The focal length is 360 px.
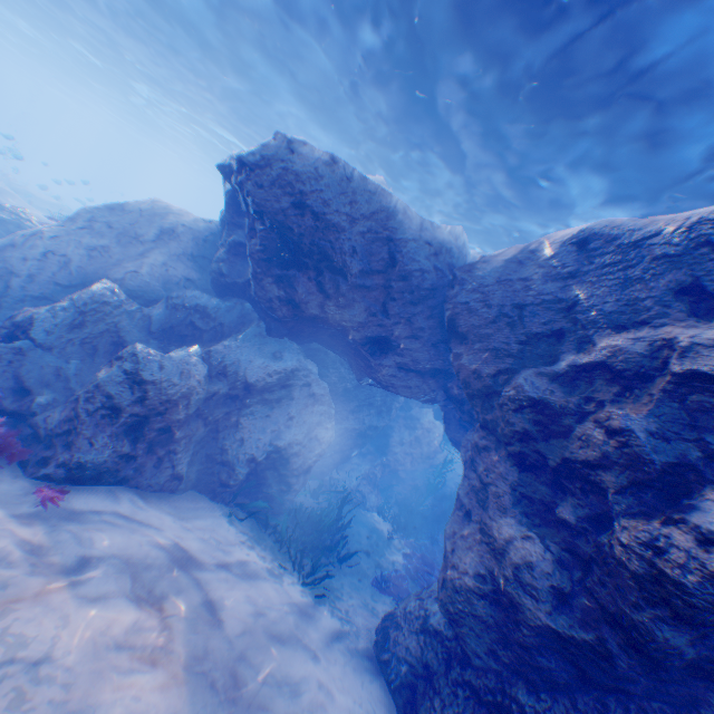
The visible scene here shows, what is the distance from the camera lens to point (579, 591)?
4.20 metres

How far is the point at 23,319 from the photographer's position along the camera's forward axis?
6.56 meters

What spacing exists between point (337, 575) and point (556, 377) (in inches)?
275

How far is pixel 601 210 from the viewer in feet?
36.8

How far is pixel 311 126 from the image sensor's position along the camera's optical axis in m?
16.9

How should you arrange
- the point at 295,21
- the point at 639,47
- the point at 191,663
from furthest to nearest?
1. the point at 295,21
2. the point at 639,47
3. the point at 191,663

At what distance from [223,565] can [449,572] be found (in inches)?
144

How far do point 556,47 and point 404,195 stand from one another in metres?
12.3

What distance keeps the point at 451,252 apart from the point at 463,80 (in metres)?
5.26

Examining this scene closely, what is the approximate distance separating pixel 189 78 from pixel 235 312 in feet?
61.3

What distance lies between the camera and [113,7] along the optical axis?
1599 centimetres

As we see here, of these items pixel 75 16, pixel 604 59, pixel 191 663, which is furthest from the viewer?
pixel 75 16

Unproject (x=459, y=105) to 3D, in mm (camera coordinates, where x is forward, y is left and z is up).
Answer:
(10133, -2897, 7140)

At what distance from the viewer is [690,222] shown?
15.0ft

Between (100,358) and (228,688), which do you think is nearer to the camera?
(228,688)

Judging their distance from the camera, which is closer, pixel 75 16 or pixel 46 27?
pixel 75 16

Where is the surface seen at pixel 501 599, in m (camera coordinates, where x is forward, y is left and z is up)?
(4.84, -1.96, -3.29)

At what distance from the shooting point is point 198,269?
9492 millimetres

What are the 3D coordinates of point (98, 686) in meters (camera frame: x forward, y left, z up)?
(3.36, 2.43, -3.10)

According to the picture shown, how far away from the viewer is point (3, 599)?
11.6 feet

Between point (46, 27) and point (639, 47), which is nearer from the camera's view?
point (639, 47)

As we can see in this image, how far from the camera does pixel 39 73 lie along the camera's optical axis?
151 ft

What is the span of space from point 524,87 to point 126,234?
34.2 feet
